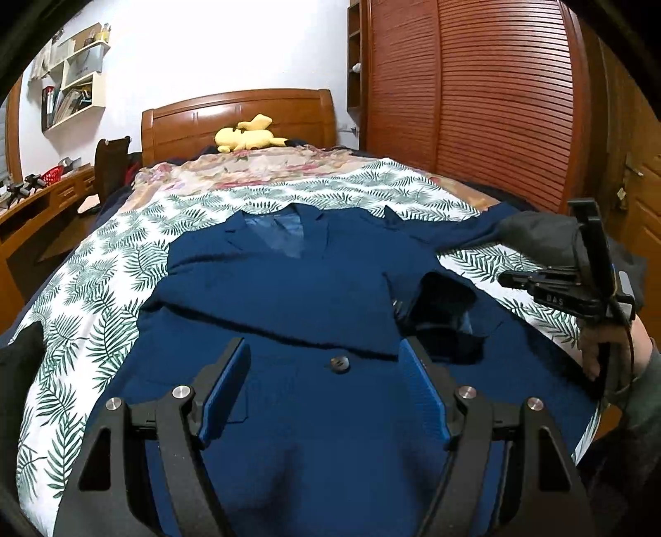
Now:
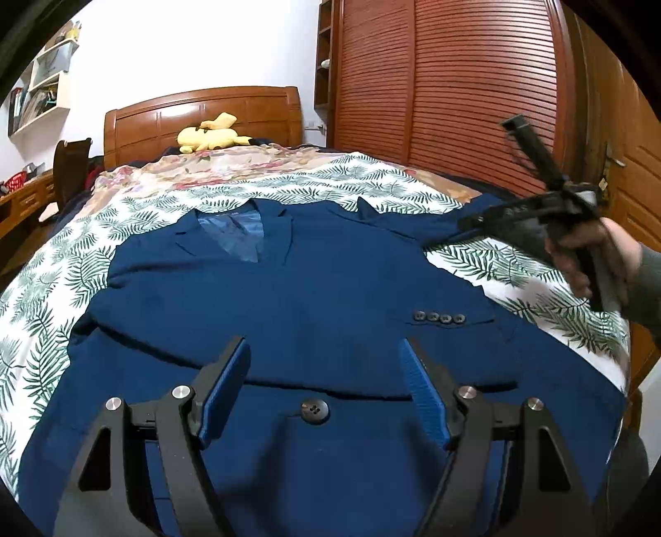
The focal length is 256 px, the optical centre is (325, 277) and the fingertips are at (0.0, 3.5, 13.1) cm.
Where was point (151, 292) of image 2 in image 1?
[209, 279]
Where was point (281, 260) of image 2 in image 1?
[320, 257]
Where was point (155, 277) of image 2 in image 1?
[212, 267]
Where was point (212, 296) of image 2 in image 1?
[263, 284]
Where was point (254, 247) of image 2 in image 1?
[296, 245]
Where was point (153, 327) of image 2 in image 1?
[215, 306]
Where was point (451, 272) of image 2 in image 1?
[459, 274]
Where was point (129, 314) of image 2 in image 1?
[193, 296]
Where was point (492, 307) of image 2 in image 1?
[491, 306]
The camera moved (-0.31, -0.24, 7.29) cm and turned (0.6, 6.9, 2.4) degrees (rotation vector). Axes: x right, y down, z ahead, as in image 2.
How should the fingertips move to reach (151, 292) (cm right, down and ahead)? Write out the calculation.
In image 1: (209, 279)
Lens distortion: too large to triangulate
Estimated depth ≈ 23.7 cm
Right of the camera ≈ -19.4 cm
Down from the camera ≈ 1.7 cm
Offset = (right, down, depth) - fingertips = (-19.4, 1.7, 23.7) - (0.0, 3.5, 13.1) = (-19.4, -1.8, 10.6) cm
Would the fingertips close on that exact spot? no
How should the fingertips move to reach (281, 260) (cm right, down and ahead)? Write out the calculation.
In image 1: (320, 257)
Lens distortion: small
Corrected for the turn = (320, 257) rotated by (-0.6, -6.9, -2.4) degrees = (288, 260)
Parallax in x = 288 - 281 = 7 px, too small to triangulate
Estimated depth ≈ 32.4 cm
Right of the camera = (x - centre x) × depth / focal length = (281 - 325) × 32.4 / 256 = -5.6 cm
Down from the camera = (y - centre y) × depth / focal length = (260 - 277) × 32.4 / 256 = -2.2 cm
Offset = (right, down, depth) - fingertips = (-5.6, -2.2, 32.4) - (0.0, 3.5, 13.1) = (-5.6, -5.7, 19.3) cm
Would the fingertips close on that exact spot? no
